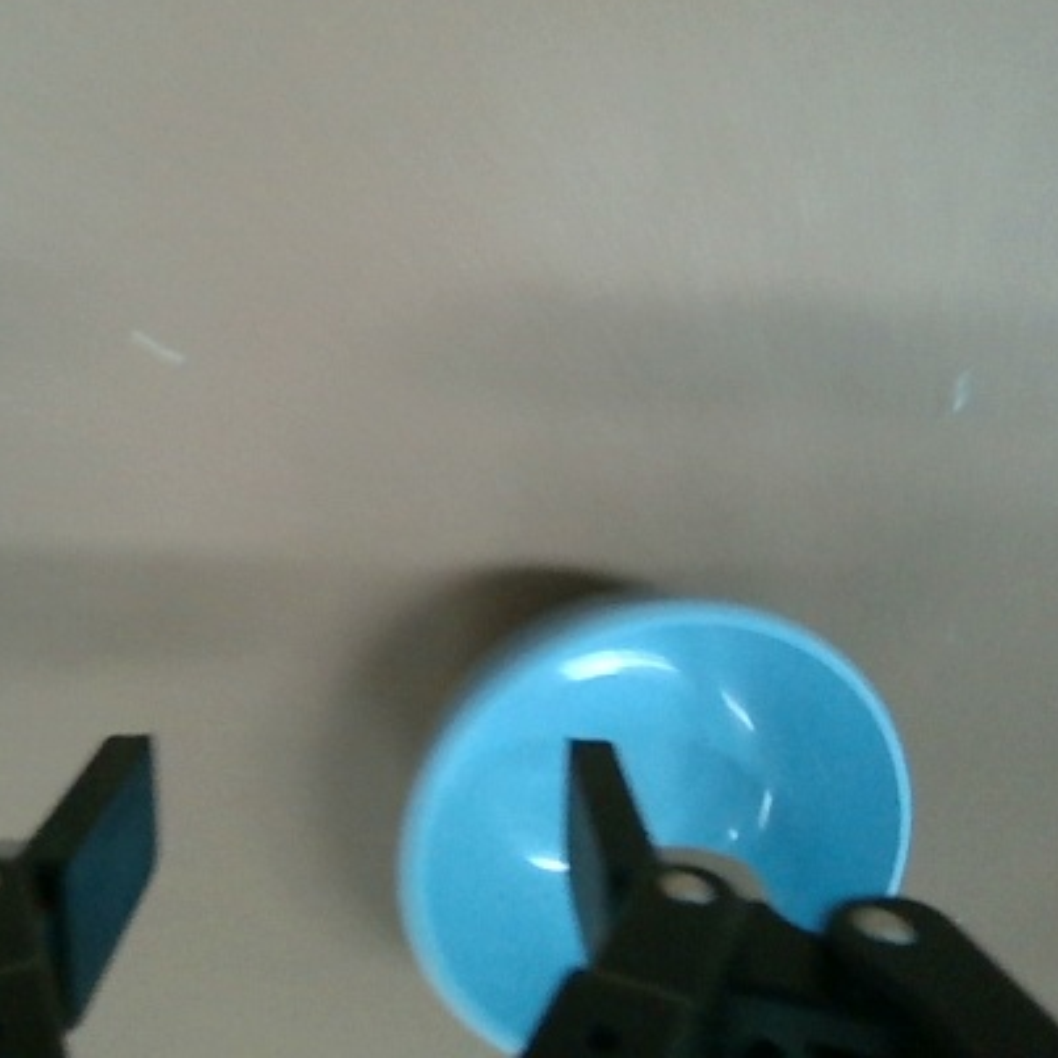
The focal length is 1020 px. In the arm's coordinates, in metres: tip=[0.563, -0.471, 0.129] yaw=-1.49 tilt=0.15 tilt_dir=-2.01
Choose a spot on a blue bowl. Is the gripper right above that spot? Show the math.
Blue bowl: at (731, 744)
Spot straight below the gripper: (325, 589)
Gap right in the picture ≈ 0.118 m
Gap up in the picture ≈ -0.053 m
Picture right, in the arm's axes = (cos(yaw), sin(yaw)) = (cos(-1.49), sin(-1.49)) = (0.081, -0.997)
Picture up, in the arm's axes = (-sin(yaw), cos(yaw)) = (0.997, 0.081)
Move = gap right × picture right + gap up × picture up = 0.118 × (0.081, -0.997) + (-0.053) × (0.997, 0.081) = (-0.043, -0.122) m
New position = tip + move = (0.563, -0.471) + (-0.043, -0.122) = (0.520, -0.593) m
Length of the move = √((-0.043)² + (-0.122)²) = 0.129 m
Lined up (within 0.02 m)? 0.129 ≥ 0.02, so no
